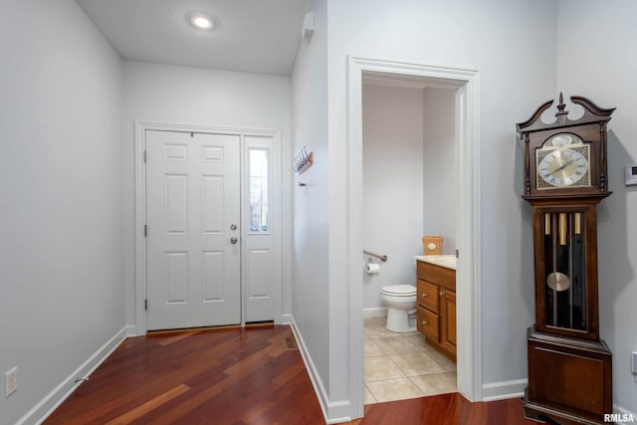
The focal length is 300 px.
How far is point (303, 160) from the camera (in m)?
2.525
